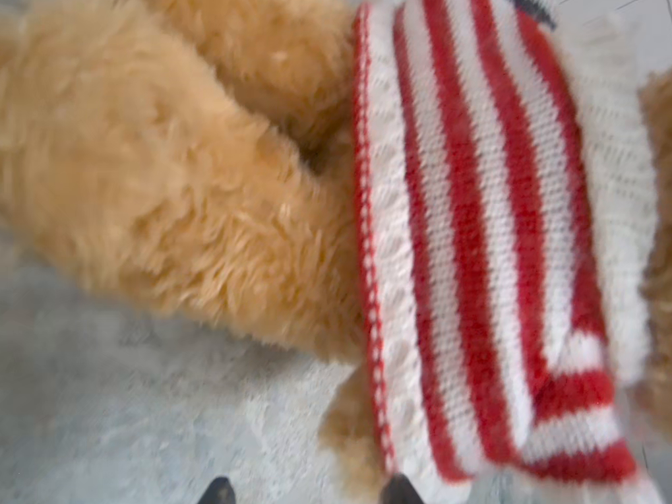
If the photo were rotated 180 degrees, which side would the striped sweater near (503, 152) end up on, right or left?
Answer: Left.
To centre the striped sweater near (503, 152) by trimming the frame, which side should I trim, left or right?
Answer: Left.
